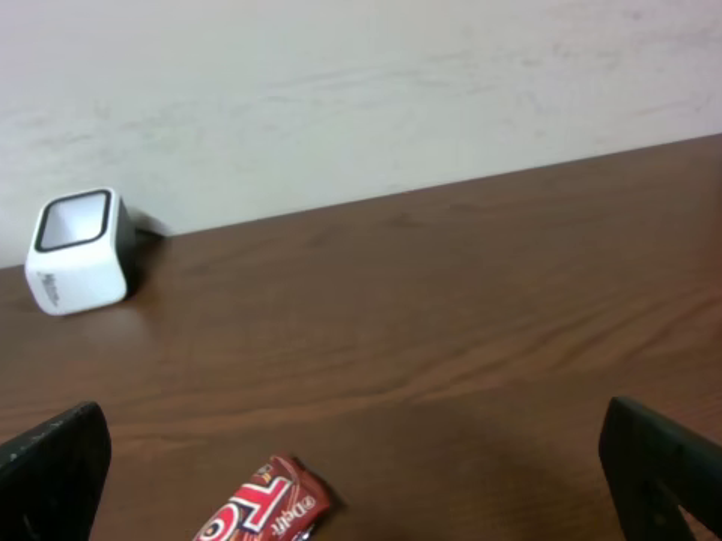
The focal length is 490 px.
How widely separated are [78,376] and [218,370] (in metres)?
0.125

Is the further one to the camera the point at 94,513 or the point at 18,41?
the point at 18,41

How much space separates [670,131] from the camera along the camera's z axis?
2.075ft

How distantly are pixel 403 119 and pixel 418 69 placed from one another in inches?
2.26

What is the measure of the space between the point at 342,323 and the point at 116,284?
0.241 meters

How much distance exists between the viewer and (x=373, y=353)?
1.201ft

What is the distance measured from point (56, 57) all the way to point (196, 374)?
386mm

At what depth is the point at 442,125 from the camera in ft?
1.947

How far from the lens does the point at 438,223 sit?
1.744 feet

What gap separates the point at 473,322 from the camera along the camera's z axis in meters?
0.380

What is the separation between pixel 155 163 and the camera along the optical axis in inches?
22.50

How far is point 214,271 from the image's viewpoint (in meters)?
0.519

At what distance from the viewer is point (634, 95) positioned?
60.4 cm

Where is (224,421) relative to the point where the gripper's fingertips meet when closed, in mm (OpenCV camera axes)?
(-90, 68, 235)

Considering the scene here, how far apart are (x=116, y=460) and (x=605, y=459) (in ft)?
1.024

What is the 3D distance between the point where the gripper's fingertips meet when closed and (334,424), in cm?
22.7

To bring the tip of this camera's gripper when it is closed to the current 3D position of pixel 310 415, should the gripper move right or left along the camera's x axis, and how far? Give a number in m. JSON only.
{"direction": "left", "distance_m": 0.031}

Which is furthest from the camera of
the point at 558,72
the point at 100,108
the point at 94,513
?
the point at 558,72

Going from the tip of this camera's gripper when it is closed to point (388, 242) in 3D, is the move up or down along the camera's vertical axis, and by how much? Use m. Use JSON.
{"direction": "up", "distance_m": 0.064}

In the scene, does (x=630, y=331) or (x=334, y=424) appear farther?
(x=630, y=331)

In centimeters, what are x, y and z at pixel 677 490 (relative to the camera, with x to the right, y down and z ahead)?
(4.9, 3.4, 7.7)

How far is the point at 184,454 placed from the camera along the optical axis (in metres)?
0.309

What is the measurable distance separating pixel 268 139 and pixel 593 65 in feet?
1.294

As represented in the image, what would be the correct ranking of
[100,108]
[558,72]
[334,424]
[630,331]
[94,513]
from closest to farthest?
1. [94,513]
2. [334,424]
3. [630,331]
4. [100,108]
5. [558,72]

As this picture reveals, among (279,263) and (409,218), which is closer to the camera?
(279,263)

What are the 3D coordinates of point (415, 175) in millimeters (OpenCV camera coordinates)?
(69, -121, 620)

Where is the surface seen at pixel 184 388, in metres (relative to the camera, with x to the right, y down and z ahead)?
(-0.134, 0.089, 0.365)
